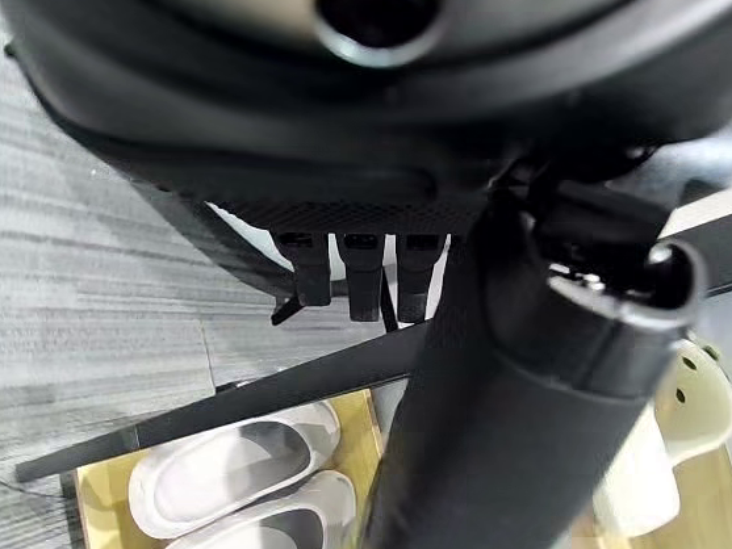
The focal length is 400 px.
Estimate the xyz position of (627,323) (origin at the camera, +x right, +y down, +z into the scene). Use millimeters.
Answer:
(32, 6, 46)

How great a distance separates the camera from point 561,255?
5.5cm

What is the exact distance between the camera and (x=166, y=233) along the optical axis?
80.8cm

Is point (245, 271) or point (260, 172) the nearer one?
point (260, 172)

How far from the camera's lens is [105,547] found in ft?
1.64

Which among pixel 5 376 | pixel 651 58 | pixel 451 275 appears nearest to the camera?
pixel 651 58

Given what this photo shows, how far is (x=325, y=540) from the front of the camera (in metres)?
0.40

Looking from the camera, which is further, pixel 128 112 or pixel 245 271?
pixel 245 271

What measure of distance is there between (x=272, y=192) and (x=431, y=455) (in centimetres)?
5.3

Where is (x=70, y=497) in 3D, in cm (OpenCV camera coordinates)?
(-41.9, 31.8, 58.6)

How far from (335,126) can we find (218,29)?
0.055 ft

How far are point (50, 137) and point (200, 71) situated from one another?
34.24 inches

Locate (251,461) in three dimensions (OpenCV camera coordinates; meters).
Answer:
(-0.114, 0.188, 0.401)

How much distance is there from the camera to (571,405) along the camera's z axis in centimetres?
5.1

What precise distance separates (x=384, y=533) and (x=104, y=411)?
726 millimetres

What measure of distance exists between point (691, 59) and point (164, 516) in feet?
1.44

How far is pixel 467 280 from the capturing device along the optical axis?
0.193ft

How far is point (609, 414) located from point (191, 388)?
804 millimetres

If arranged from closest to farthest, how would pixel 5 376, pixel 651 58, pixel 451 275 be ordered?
1. pixel 651 58
2. pixel 451 275
3. pixel 5 376

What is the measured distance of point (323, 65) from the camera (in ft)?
0.17

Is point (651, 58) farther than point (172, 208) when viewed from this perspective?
No

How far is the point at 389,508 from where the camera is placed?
0.248 feet

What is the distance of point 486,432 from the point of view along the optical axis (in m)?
0.06
